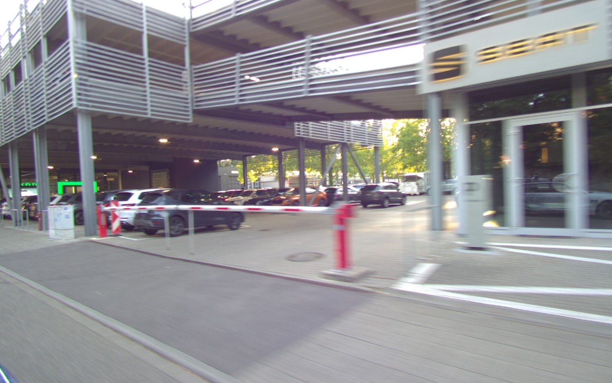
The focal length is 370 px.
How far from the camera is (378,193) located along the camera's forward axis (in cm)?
2395

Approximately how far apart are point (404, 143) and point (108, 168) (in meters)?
34.6

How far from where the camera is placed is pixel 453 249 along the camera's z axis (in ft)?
22.8

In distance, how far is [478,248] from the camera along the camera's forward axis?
6776mm

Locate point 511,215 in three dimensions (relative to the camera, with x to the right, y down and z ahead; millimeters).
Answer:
(4380, 507, 7938)

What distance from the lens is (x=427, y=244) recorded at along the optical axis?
7.65 metres

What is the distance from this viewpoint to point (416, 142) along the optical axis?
162 feet

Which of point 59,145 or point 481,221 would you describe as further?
point 59,145

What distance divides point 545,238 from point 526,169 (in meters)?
1.42

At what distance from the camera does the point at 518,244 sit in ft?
23.1

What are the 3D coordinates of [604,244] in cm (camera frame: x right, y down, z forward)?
(527, 91, 661)

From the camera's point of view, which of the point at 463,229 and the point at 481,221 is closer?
the point at 481,221

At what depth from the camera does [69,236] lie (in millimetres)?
11975

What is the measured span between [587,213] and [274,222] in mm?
11721

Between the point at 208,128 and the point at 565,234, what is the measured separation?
1957cm

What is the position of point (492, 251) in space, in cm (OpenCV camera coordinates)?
(334, 105, 665)

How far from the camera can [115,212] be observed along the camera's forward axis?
12.1 m

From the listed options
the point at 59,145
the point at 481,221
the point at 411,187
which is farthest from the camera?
the point at 411,187

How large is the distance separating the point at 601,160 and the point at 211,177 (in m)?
33.9

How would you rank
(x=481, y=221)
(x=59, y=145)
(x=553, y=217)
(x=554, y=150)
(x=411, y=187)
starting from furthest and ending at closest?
(x=411, y=187), (x=59, y=145), (x=554, y=150), (x=553, y=217), (x=481, y=221)

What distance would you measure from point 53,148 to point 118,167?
62.8 ft

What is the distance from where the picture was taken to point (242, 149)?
1248 inches

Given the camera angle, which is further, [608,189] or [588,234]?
[608,189]
